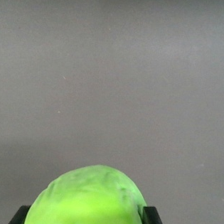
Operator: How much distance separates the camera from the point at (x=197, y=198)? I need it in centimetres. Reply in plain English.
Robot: From the lens, the point at (x=197, y=198) is about 54.8 cm away.
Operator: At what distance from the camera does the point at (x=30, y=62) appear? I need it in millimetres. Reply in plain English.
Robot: The estimated depth of the point at (x=30, y=62) from the camera is 497 mm.
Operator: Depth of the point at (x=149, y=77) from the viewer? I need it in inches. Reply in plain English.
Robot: The distance between the lens and the point at (x=149, y=77) is 20.0 in.
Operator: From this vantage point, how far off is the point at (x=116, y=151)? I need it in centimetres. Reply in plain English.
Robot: The point at (x=116, y=151) lies at roughly 52.7 cm from the camera.
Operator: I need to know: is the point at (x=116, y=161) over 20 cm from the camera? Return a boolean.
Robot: true
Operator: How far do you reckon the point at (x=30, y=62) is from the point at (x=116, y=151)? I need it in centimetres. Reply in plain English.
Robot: distance from the point at (x=30, y=62) to the point at (x=116, y=151) is roughly 22.8 cm
